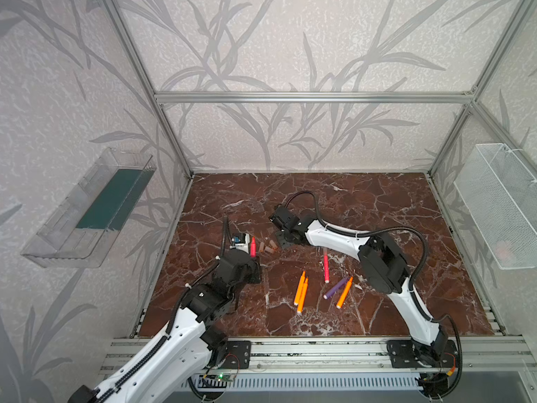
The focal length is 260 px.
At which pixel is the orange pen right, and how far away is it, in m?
(342, 299), 0.851 m
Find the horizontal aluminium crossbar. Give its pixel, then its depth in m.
(160, 97), 0.955 m
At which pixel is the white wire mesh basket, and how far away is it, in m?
(516, 231), 0.784 m
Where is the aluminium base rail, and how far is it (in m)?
(233, 355), 0.746 m
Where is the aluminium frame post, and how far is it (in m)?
(149, 87), 0.915 m
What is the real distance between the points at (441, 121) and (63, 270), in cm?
134.8
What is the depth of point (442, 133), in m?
1.121
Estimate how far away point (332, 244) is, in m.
0.654
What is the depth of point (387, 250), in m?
0.613
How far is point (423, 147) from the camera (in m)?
1.181
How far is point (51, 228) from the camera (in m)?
0.591
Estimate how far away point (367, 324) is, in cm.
81.0
